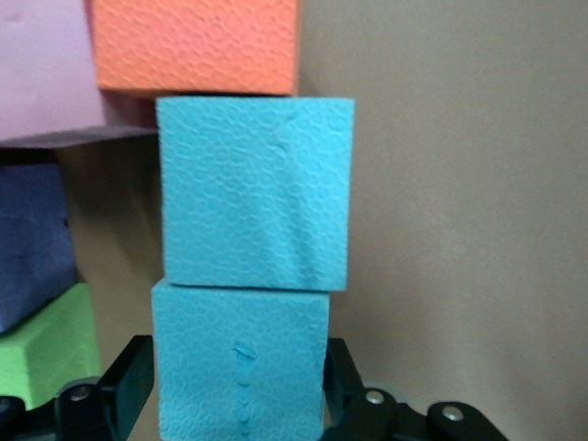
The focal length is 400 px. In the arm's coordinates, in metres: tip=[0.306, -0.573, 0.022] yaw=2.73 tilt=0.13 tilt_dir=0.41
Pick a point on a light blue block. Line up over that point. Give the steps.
Light blue block: pixel (241, 377)
Spot straight below the gripper: (239, 366)
Offset right in the picture ~ 0.006 m
Offset up in the picture ~ 0.013 m (as if seen from straight overhead; perspective puts the point's pixel below the landing spot)
Picture right, in the arm's axes = (cos(yaw), sin(yaw)) = (cos(2.73), sin(2.73)) = (-0.916, 0.400)
Picture up, in the arm's axes = (-sin(yaw), cos(yaw)) = (-0.400, -0.916)
Move = offset right * picture right + offset up * picture up = 0.006 * (-0.916, 0.400) + 0.013 * (-0.400, -0.916) = (-0.011, -0.010) m
Goal = tip + move = (0.306, -0.573) + (-0.011, -0.010) = (0.295, -0.583) m
Length of the move = sqrt((-0.011)**2 + (-0.010)**2) = 0.015 m
Lined up already (within 0.02 m)? 0.015 < 0.02, so yes
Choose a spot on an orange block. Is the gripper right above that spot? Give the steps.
Orange block: pixel (194, 28)
Spot straight below the gripper: (239, 366)
Offset right in the picture ~ -0.004 m
Offset up in the picture ~ 0.124 m
Picture right, in the arm's axes = (cos(yaw), sin(yaw)) = (cos(2.73), sin(2.73)) = (-0.916, 0.400)
Picture up, in the arm's axes = (-sin(yaw), cos(yaw)) = (-0.400, -0.916)
Move = offset right * picture right + offset up * picture up = -0.004 * (-0.916, 0.400) + 0.124 * (-0.400, -0.916) = (-0.046, -0.115) m
Goal = tip + move = (0.306, -0.573) + (-0.046, -0.115) = (0.260, -0.688) m
Length of the move = sqrt((-0.046)**2 + (-0.115)**2) = 0.124 m
Lined up (within 0.02 m)? 0.124 >= 0.02, so no
